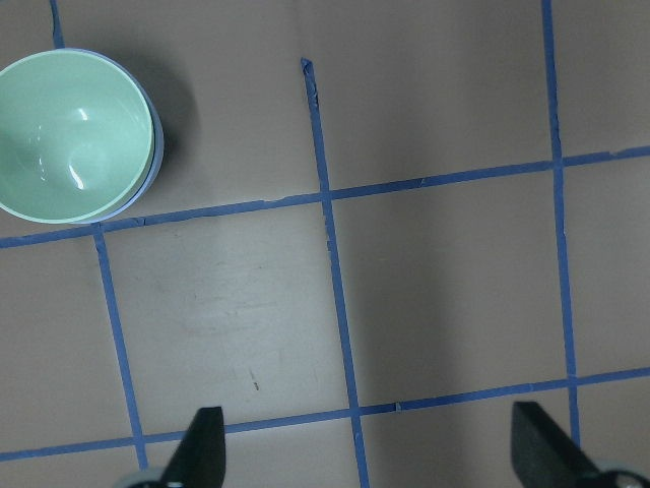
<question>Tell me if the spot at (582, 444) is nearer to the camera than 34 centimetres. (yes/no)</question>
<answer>No.</answer>
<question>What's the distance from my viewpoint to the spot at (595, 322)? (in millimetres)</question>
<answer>508 millimetres.</answer>
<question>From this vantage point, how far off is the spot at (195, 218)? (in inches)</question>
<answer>19.1 inches.</answer>
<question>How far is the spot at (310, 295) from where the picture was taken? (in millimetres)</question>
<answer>500 millimetres.</answer>
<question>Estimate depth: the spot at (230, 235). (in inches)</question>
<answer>19.2 inches.</answer>
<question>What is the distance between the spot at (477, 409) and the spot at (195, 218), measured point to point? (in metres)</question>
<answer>0.368 metres.</answer>
